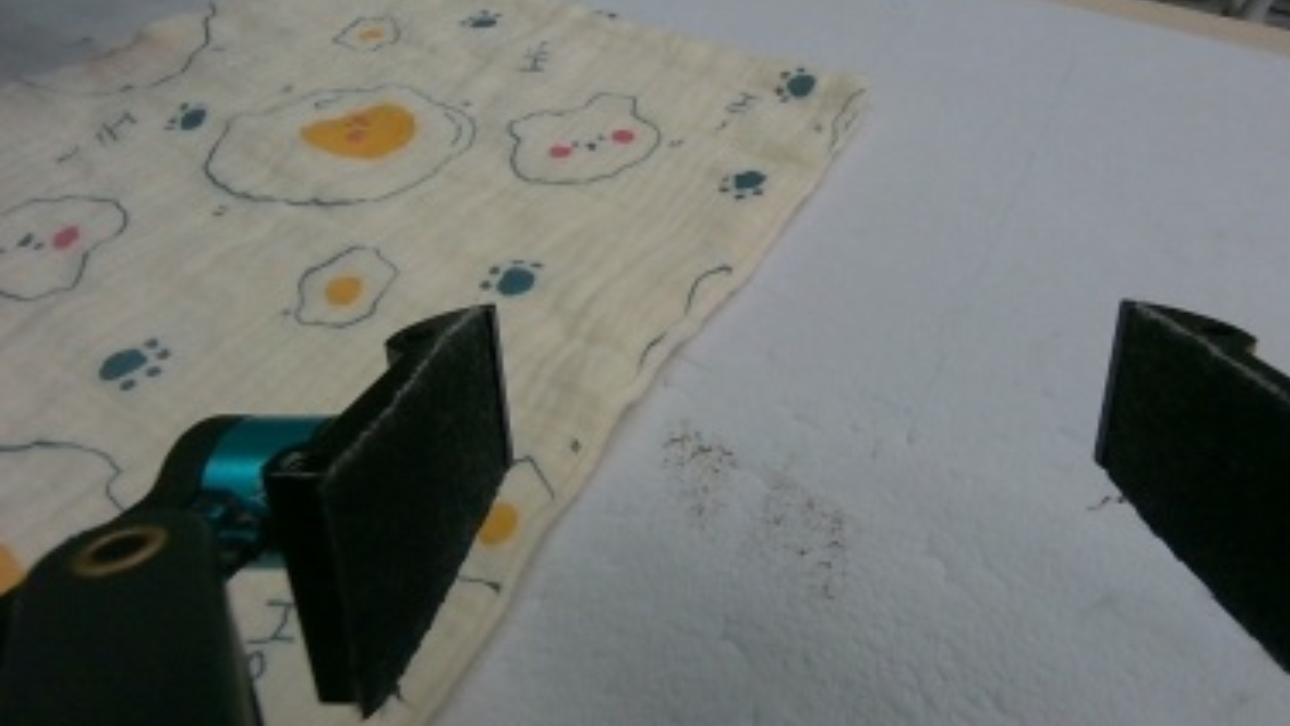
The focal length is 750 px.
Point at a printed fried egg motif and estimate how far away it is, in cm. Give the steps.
Position in the image: (350, 145)
Edge pixels: (209, 156), (468, 138)
Size in pixels = √((468 - 209)² + (156 - 138)²) = 260 px
Physical size ≈ 8.9 cm
Depth = focal length · physical size / size in pixels = 750 · 8.9 / 260 = 25.7 cm
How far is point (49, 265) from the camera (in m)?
0.22
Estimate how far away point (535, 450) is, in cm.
17.7
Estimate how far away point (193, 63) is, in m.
0.30
